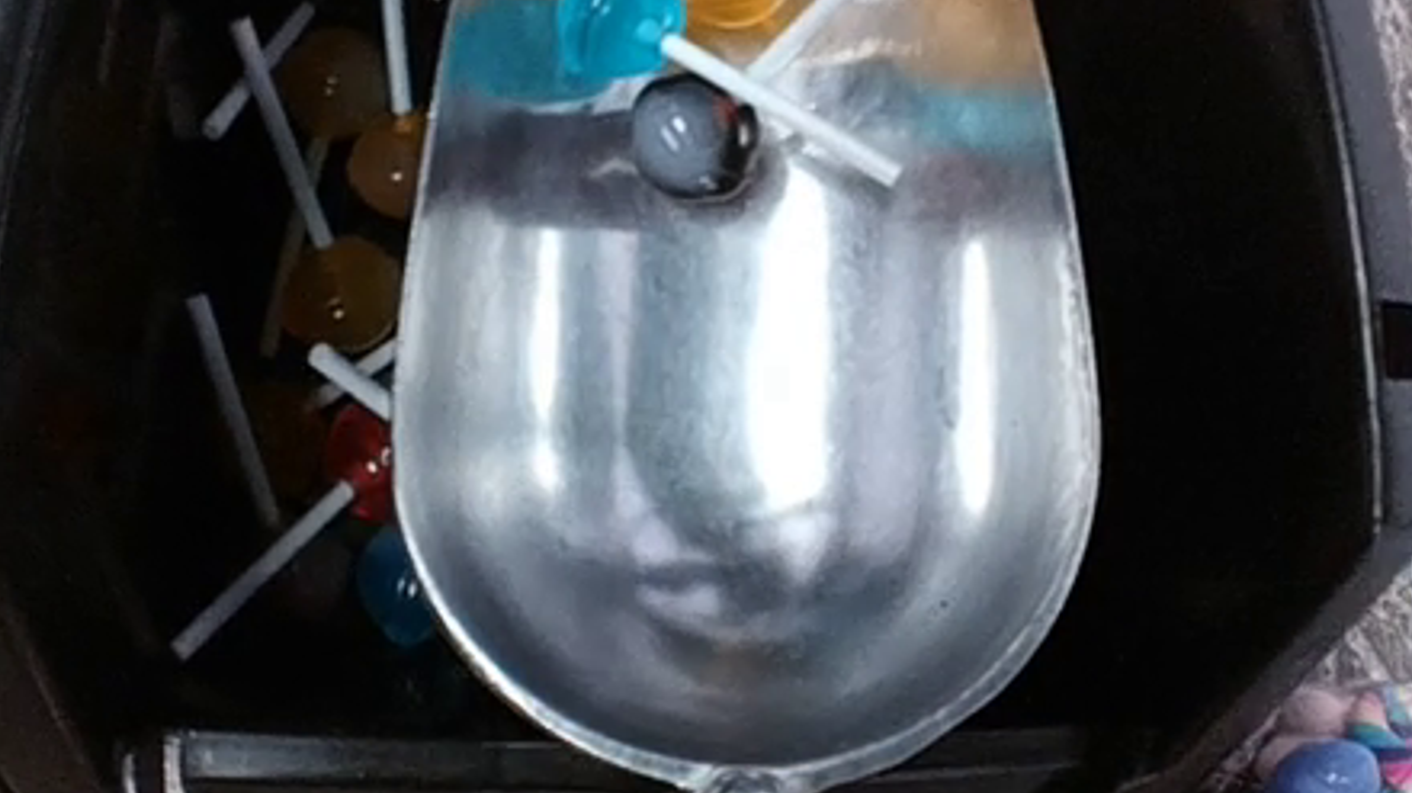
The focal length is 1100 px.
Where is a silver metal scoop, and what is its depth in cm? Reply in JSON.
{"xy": [752, 460], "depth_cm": 10.2}
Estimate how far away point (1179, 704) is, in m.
0.101
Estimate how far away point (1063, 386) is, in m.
0.101
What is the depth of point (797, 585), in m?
0.098
